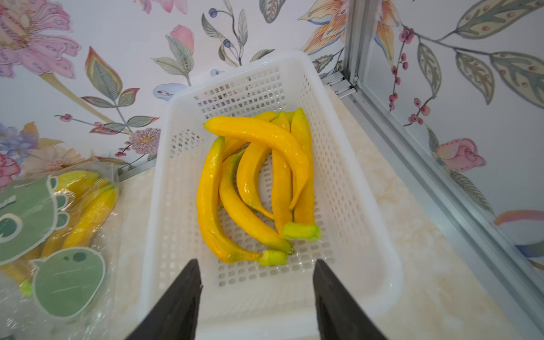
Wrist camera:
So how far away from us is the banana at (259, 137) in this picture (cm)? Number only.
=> 30.3
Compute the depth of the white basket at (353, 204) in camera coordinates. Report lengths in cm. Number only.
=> 23.4
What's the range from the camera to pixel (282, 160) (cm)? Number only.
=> 32.1
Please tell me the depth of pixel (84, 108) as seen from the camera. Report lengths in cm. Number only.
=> 32.5
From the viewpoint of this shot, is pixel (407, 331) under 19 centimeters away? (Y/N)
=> N.
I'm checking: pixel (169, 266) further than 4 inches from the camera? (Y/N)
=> Y.
